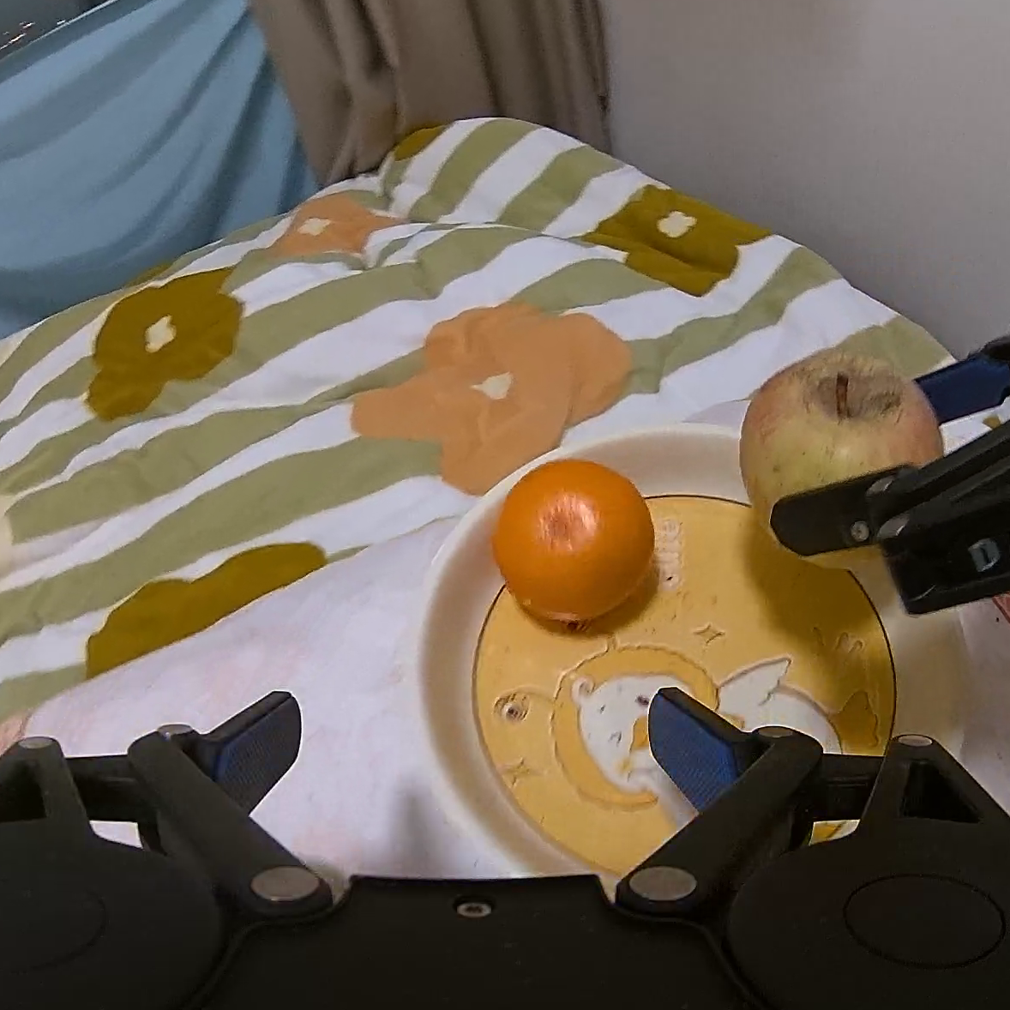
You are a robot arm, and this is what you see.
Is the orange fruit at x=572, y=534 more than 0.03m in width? yes
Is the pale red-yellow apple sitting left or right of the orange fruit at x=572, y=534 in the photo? right
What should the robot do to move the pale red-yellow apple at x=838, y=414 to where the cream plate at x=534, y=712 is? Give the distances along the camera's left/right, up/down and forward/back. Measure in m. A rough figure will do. left 0.09m, down 0.10m, forward 0.06m
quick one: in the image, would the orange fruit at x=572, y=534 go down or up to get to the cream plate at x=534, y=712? down
